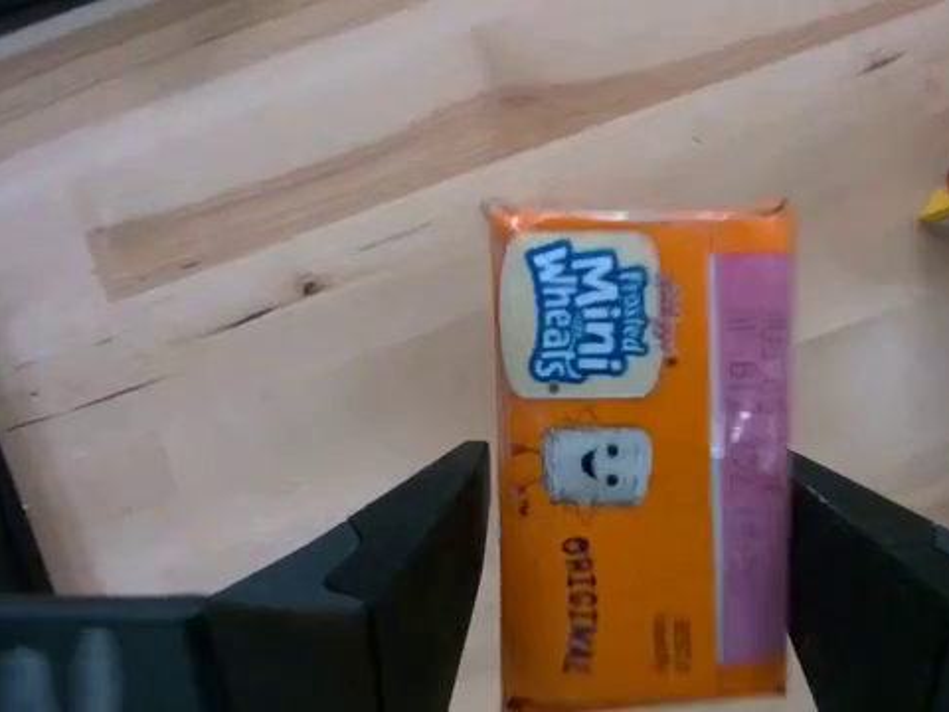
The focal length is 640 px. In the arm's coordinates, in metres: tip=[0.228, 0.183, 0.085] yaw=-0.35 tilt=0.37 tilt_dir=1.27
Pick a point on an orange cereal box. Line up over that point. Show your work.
Orange cereal box: at (641, 445)
Going straight down, the gripper lands at: (628, 473)
Offset right in the image ≈ 0.001 m
Offset up in the image ≈ 0.007 m
Image right, in the arm's axes = (cos(yaw), sin(yaw)) = (cos(-0.35), sin(-0.35)) = (0.939, -0.343)
Image up, in the arm's axes = (-sin(yaw), cos(yaw)) = (0.343, 0.939)
Move = offset right × image right + offset up × image up = 0.001 × (0.939, -0.343) + 0.007 × (0.343, 0.939) = (0.003, 0.006) m
Goal = tip + move = (0.228, 0.183) + (0.003, 0.006) = (0.231, 0.189) m
Length of the move = √(0.003² + 0.006²) = 0.007 m
Lined up before the move (within 0.02 m)? 0.007 < 0.02, so yes
